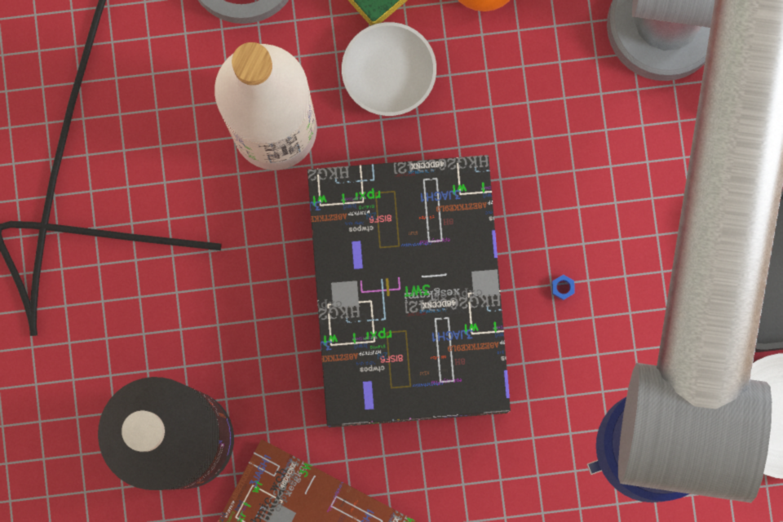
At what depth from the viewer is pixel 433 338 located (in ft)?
5.884

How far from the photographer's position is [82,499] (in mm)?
1845

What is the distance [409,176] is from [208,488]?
32.9cm

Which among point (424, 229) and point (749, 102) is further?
point (424, 229)

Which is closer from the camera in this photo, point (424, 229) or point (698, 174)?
point (698, 174)

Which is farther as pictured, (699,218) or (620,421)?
(620,421)

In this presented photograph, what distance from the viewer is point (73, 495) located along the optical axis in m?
1.845

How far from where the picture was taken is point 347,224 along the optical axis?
71.02 inches

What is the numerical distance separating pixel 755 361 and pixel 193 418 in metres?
0.524

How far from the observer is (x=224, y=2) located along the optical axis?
1.867 metres

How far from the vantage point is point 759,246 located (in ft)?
4.231

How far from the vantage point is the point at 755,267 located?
129.2 centimetres

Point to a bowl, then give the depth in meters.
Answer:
(389, 68), 1.881 meters

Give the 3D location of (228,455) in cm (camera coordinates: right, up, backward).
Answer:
(-14.2, -17.0, -182.3)

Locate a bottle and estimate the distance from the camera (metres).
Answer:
[267, 105], 1.654 metres

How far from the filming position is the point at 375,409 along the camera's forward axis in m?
1.787

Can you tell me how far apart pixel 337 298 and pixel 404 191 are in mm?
110

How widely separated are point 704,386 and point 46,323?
0.753 metres

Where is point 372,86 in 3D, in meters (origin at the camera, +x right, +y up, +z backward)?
(-0.017, 0.157, -1.879)
